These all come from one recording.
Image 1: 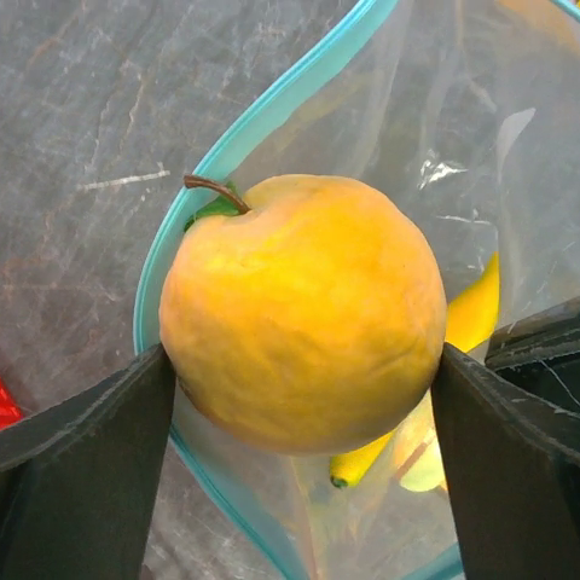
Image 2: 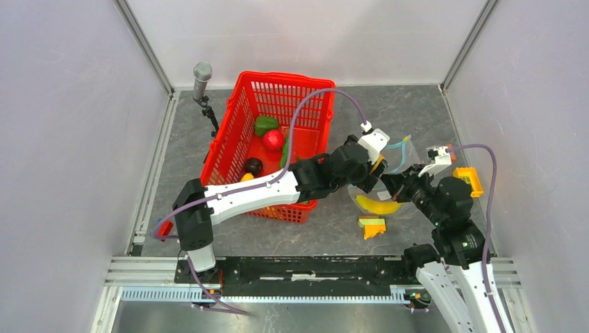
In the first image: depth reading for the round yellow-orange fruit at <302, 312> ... 11.0 cm
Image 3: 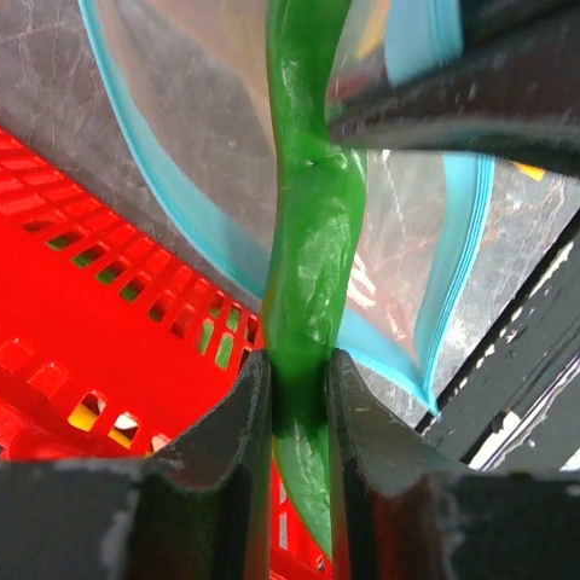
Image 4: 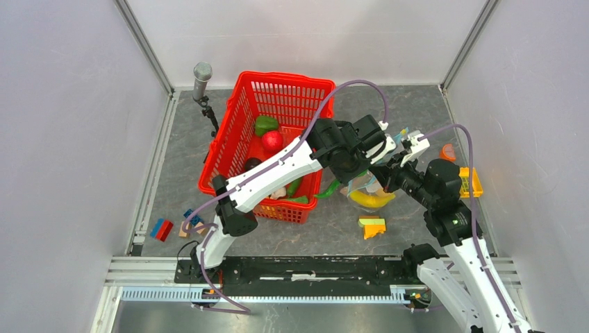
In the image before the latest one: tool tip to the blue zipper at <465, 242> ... 5.6 cm
